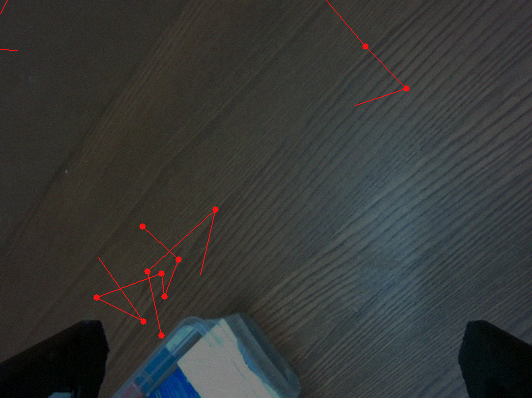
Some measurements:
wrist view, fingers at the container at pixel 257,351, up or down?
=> down
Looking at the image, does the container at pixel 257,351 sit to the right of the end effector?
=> no
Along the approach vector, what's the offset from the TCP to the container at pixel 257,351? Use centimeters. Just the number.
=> 22.3
